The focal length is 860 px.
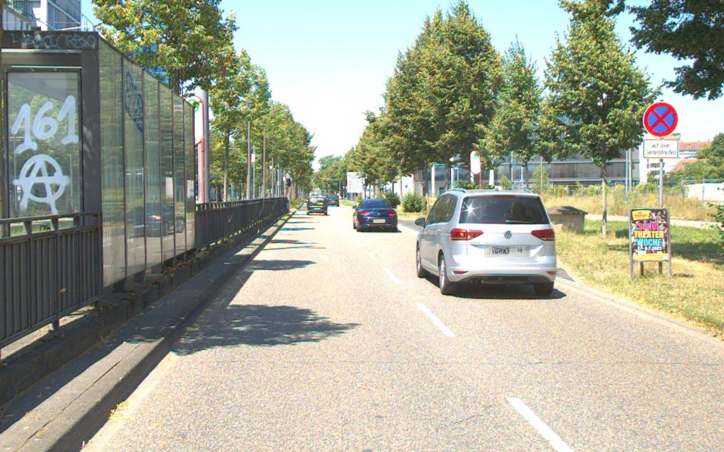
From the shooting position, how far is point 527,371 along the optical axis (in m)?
8.00

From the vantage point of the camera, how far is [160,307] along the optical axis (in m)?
10.7

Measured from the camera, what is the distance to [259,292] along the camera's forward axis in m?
14.2

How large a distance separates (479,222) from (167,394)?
23.2ft

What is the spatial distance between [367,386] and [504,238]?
19.6 ft

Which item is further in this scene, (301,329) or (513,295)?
(513,295)

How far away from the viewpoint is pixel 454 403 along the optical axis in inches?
263

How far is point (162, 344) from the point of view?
27.1 ft

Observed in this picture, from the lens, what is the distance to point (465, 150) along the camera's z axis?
4813 centimetres

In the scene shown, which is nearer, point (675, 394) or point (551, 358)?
point (675, 394)

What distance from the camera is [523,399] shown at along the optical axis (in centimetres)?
687

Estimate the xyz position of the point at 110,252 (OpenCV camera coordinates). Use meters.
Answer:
(-2.72, 0.28, 9.23)

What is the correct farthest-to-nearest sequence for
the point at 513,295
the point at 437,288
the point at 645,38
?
the point at 645,38 → the point at 437,288 → the point at 513,295

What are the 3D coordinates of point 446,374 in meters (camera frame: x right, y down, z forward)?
(0.75, 1.26, 7.77)

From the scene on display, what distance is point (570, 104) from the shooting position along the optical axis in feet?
93.4

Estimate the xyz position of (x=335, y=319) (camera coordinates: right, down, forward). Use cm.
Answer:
(-34, 114, 1108)

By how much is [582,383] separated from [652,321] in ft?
13.7

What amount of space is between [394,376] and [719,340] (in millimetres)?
4257

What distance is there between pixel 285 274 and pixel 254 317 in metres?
6.13

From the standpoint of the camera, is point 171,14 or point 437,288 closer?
point 437,288

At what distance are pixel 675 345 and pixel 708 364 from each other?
41.7 inches

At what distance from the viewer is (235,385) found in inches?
286

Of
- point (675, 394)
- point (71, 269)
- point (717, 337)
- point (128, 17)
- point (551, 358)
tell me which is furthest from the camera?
point (128, 17)
